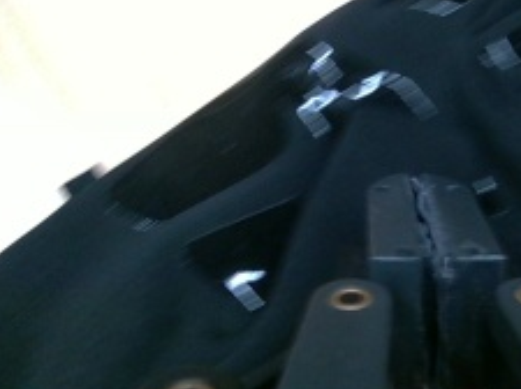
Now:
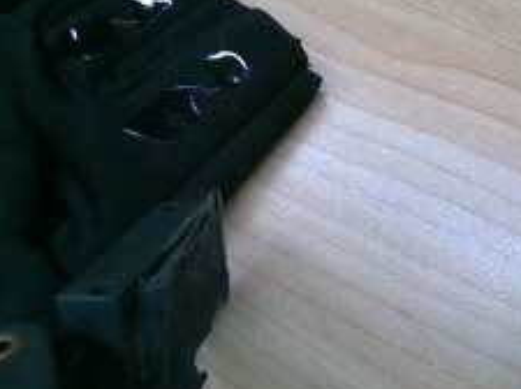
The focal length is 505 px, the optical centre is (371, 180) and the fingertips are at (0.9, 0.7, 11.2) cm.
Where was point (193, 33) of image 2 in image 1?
out of view
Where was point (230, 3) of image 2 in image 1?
out of view
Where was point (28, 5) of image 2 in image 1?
[467, 5]
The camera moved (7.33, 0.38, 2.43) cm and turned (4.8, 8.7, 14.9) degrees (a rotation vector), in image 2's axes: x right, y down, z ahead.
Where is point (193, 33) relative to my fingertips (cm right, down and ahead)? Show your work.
Same point in image 1: out of view, so can't triangulate
Depth by eye ≈ 12.4 cm
Right of the camera = (x - centre x) · depth / focal length = (193 - 371) · 12.4 / 505 = -4.4 cm
Down from the camera = (y - centre y) · depth / focal length = (33 - 180) · 12.4 / 505 = -3.6 cm
Offset = (right, down, depth) - fingertips = (-4.4, -3.6, 12.4) - (0.9, 0.7, 11.2) = (-5.3, -4.3, 1.2) cm
Between the fingers? no
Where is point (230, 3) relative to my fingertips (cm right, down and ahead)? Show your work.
Same point in image 1: out of view, so can't triangulate
Depth by eye ≈ 13.2 cm
Right of the camera = (x - centre x) · depth / focal length = (230 - 371) · 13.2 / 505 = -3.7 cm
Down from the camera = (y - centre y) · depth / focal length = (3 - 180) · 13.2 / 505 = -4.6 cm
Offset = (right, down, depth) - fingertips = (-3.7, -4.6, 13.2) - (0.9, 0.7, 11.2) = (-4.6, -5.3, 2.0) cm
Between the fingers? no
